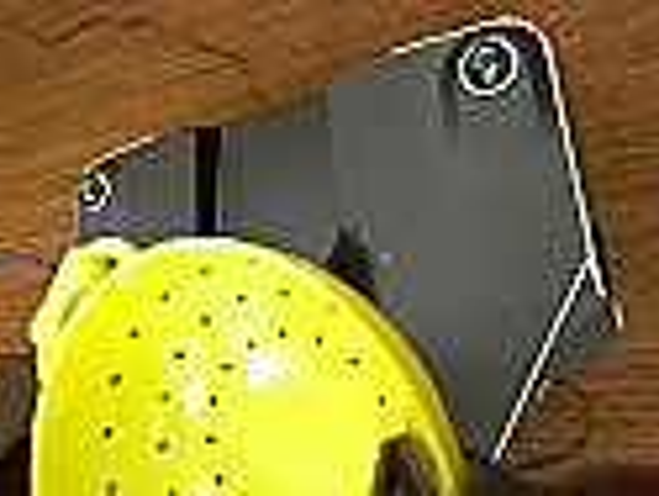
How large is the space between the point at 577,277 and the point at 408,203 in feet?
0.538

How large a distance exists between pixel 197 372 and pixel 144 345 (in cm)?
1.8

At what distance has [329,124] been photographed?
521 millimetres

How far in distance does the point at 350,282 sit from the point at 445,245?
10.1cm

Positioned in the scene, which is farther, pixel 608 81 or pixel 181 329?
pixel 608 81

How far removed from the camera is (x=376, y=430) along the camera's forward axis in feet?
0.428

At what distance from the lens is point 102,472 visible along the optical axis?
145 mm

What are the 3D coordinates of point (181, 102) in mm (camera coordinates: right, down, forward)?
(-259, -257, 854)

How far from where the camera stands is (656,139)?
0.487m

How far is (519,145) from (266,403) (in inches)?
14.26

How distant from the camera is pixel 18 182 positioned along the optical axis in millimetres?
1051

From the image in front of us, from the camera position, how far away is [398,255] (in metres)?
0.458

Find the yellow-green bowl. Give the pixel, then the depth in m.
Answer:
[229,377], 0.151 m

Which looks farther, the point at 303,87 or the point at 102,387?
the point at 303,87

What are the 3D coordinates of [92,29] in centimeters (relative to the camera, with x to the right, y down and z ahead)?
(-47.8, -44.3, 98.5)

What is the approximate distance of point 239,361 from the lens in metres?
0.151

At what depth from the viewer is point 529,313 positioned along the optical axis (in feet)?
1.288

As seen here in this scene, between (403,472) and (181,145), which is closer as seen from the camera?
(403,472)
